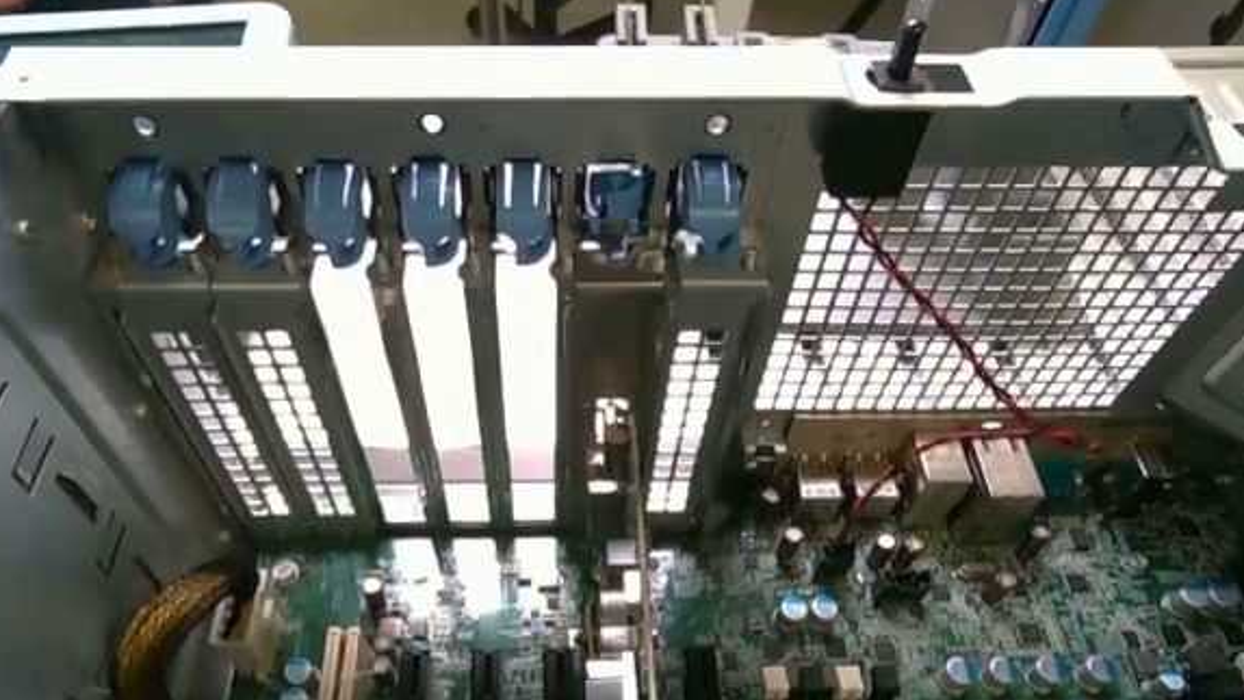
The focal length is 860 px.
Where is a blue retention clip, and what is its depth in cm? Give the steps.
Pixel: (423, 204)
Opposite edges: (425, 156), (437, 266)
Apparent size = sqrt((437 - 425)^2 + (266 - 156)^2) = 111 px
True size ≈ 2.3 cm
Depth = focal length * true size / apparent size = 860 * 2.3 / 111 = 17.8 cm
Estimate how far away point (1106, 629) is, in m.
0.26
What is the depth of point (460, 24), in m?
1.98
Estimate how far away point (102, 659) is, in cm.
19.3
